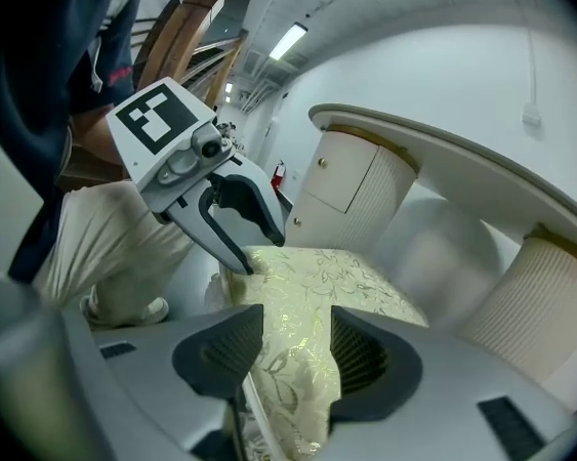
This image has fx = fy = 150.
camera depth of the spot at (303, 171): 164 cm
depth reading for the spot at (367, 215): 46 cm
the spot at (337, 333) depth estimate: 10 cm
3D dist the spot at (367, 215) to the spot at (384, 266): 50 cm
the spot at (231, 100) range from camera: 532 cm
